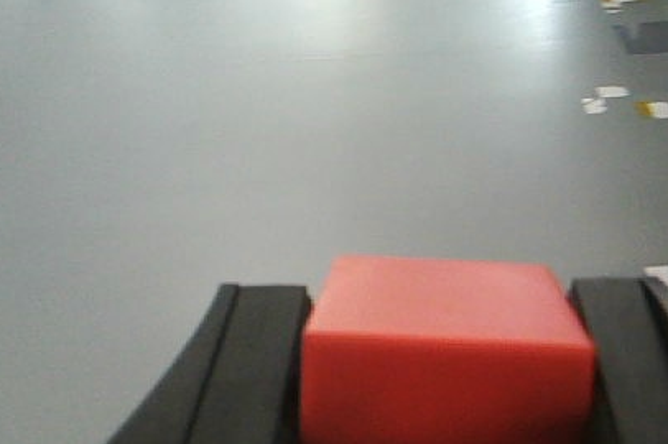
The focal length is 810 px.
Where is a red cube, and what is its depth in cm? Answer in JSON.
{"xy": [448, 370], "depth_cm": 9.1}
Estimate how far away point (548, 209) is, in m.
1.652
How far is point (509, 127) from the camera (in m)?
1.906
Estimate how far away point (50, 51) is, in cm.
235.1
